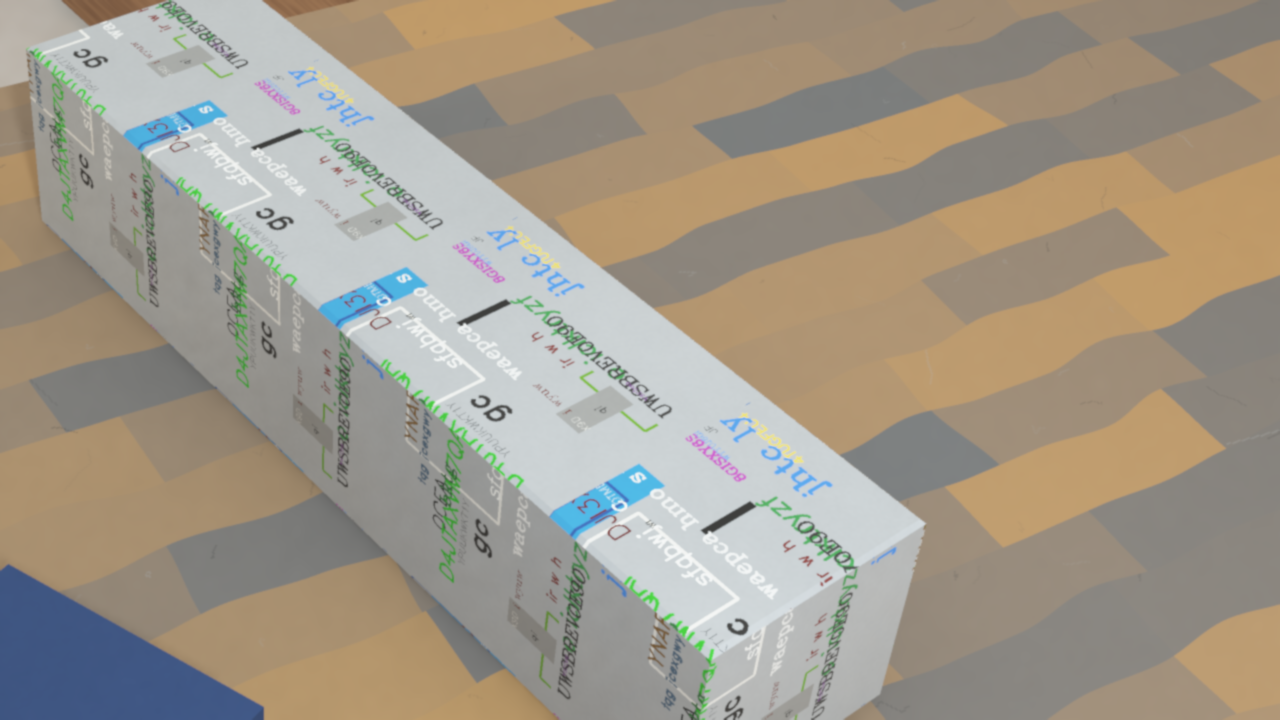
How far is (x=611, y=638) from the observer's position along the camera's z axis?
0.31m

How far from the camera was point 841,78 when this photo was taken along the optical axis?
48.2 cm

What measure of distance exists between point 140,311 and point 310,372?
0.188 ft

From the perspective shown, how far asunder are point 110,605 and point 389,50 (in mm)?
168

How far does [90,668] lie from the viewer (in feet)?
0.92

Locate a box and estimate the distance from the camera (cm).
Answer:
(467, 378), 33.4 cm

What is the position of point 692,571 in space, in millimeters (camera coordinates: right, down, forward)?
(7, 30, 308)

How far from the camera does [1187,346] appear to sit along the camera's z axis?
16.67 inches

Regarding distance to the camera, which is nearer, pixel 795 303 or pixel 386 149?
pixel 386 149

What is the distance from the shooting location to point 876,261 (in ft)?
1.42

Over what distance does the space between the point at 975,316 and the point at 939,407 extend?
1.15 inches

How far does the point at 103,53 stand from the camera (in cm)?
38.9

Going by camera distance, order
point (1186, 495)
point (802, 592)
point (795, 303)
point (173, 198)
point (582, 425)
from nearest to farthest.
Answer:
point (802, 592) → point (582, 425) → point (173, 198) → point (1186, 495) → point (795, 303)

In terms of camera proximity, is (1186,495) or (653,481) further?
(1186,495)

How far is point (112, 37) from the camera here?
15.48 inches

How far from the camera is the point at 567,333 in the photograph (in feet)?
1.13

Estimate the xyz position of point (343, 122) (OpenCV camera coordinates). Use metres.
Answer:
(-0.052, -0.042, 0.381)

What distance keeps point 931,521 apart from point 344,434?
0.10m
